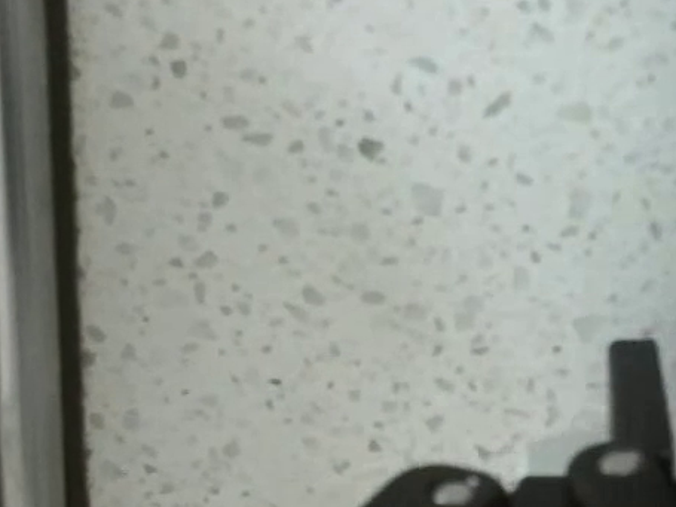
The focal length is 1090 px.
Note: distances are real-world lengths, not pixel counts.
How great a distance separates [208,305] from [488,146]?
57 millimetres

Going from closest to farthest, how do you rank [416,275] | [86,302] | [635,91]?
[635,91] < [416,275] < [86,302]

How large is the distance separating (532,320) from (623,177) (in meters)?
0.028

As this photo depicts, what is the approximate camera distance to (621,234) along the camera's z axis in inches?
6.59

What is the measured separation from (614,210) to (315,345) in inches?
2.25

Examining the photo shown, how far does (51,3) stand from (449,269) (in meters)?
0.076

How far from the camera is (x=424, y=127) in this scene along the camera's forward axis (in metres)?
0.174

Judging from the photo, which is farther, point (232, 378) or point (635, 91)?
point (232, 378)

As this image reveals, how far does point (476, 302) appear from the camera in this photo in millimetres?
179

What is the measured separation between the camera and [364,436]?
0.192m

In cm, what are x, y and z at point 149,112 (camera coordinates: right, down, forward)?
(-3.0, -2.3, 19.0)

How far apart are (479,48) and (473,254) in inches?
1.29

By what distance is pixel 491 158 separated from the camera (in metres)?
0.172

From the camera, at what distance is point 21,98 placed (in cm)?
18.8

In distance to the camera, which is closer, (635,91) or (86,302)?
(635,91)

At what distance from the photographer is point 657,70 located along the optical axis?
0.159 metres

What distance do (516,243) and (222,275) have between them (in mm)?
52

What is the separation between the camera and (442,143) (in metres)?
0.174

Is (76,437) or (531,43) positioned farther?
(76,437)

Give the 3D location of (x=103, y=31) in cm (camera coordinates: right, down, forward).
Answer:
(-3.6, -3.5, 19.0)

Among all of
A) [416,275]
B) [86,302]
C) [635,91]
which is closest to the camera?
[635,91]

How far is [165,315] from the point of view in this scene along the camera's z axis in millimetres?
199

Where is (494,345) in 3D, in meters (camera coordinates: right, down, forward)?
(0.026, 0.015, 0.180)
